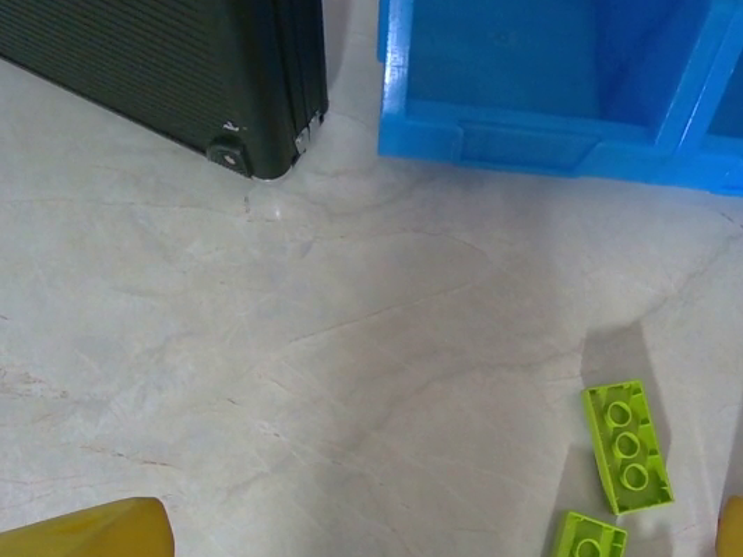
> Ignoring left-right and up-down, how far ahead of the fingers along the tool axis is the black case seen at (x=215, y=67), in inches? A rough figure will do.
The black case seen at (x=215, y=67): 6 inches.
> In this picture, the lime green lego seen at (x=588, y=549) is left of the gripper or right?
The answer is right.
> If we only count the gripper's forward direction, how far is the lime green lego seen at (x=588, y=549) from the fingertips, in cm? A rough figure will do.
12 centimetres from the fingertips.
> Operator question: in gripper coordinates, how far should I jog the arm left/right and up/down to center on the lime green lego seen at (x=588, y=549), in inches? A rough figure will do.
Shift 3 inches to the right and 6 inches down.
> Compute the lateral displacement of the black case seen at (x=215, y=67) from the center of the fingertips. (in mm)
Estimate: 86 millimetres to the left.
